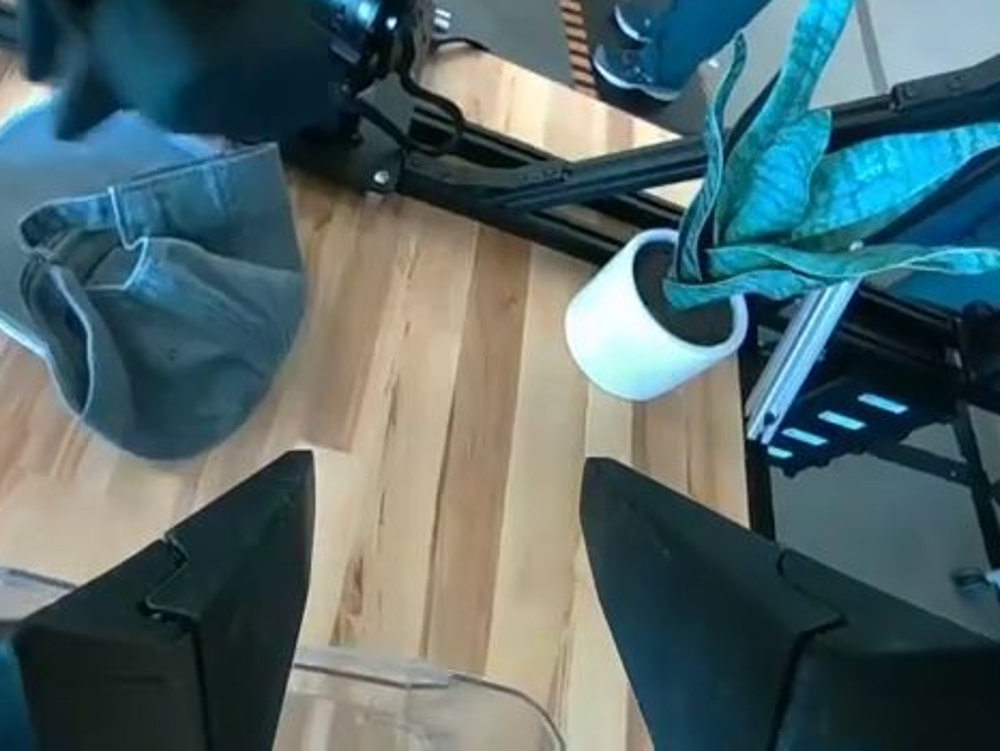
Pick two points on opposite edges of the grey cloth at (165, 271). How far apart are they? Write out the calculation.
Actual span ≈ 22.0 cm
Endpoints: (11, 123), (274, 376)
Span in the image = √((274 − 11)² + (376 − 123)²) = 365 px
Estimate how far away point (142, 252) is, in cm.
36.4
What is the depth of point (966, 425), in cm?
192.3
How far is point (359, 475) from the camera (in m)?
0.402
